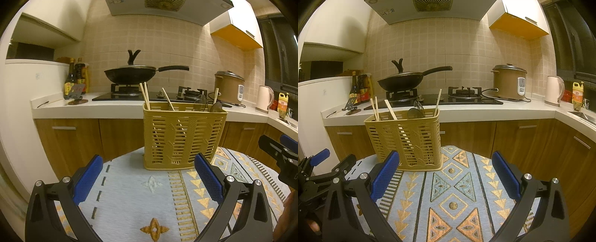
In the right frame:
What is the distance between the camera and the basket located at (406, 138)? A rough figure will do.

I'd say 0.24 meters.

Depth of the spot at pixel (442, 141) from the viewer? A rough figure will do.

The camera is 0.48 meters from the spot at pixel (442, 141).

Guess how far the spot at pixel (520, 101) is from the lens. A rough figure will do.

Roughly 0.63 meters from the viewpoint.

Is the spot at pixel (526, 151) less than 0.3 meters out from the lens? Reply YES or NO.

NO

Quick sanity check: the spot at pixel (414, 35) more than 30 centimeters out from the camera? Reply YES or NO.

YES

